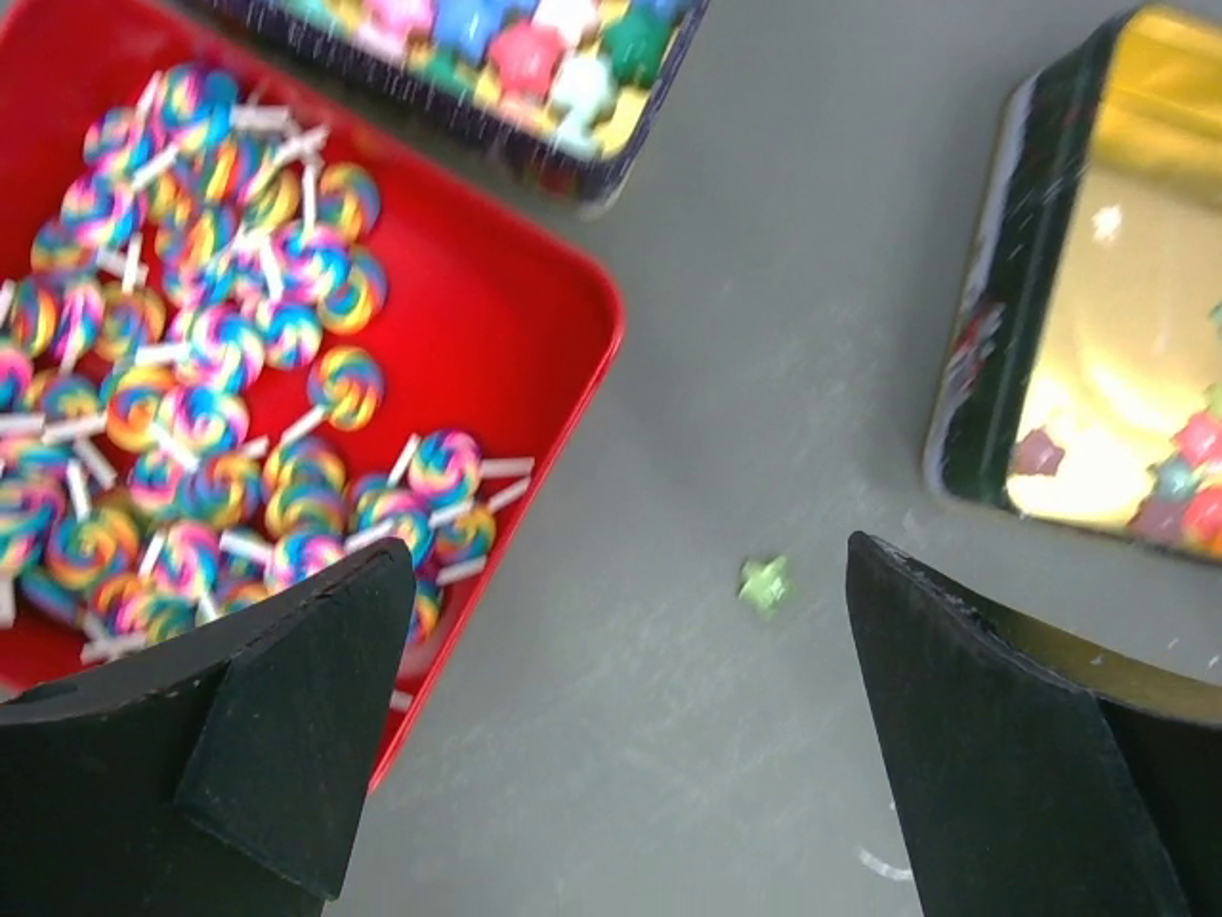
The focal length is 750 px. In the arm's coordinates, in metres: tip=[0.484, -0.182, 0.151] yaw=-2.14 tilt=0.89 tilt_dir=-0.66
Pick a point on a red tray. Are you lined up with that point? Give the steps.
Red tray: at (493, 339)
Going straight down, the gripper lands at: (591, 517)
Error right in the image ≈ -0.037 m
Error up in the image ≈ 0.064 m
Image right, in the arm's axes = (cos(yaw), sin(yaw)) = (cos(-2.14), sin(-2.14)) = (-0.539, -0.842)
Image up, in the arm's axes = (-sin(yaw), cos(yaw)) = (0.842, -0.539)
Move = error right * image right + error up * image up = -0.037 * (-0.539, -0.842) + 0.064 * (0.842, -0.539) = (0.074, -0.003) m
Goal = tip + move = (0.484, -0.182) + (0.074, -0.003) = (0.558, -0.185) m
Length of the move = sqrt(0.074^2 + (-0.003)^2) = 0.074 m
Lined up (within 0.02 m)? 0.074 >= 0.02, so no
